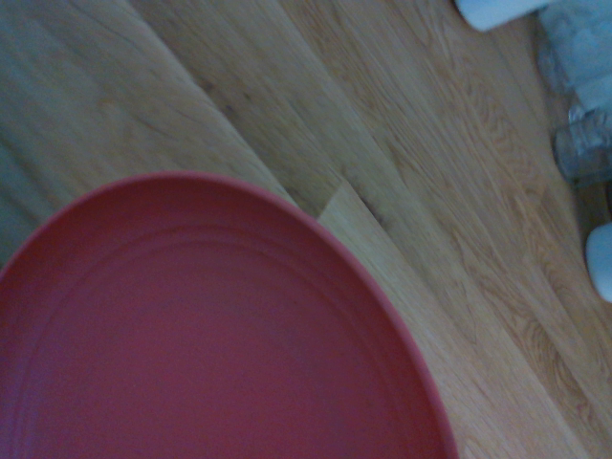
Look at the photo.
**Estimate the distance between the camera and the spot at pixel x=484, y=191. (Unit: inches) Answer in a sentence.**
The camera is separated from the spot at pixel x=484, y=191 by 20.6 inches.

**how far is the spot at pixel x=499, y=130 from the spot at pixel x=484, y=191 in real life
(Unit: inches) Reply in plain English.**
Straight-line distance, the spot at pixel x=484, y=191 to the spot at pixel x=499, y=130: 3.4 inches.

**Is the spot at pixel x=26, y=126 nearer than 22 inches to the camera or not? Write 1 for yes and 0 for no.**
1

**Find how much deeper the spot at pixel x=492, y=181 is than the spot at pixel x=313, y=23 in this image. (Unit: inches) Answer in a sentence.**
The spot at pixel x=492, y=181 is farther from the camera than the spot at pixel x=313, y=23 by 5.2 inches.

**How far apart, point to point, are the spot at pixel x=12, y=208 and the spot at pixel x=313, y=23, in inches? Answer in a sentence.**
The vector from the spot at pixel x=12, y=208 to the spot at pixel x=313, y=23 has a length of 9.7 inches.

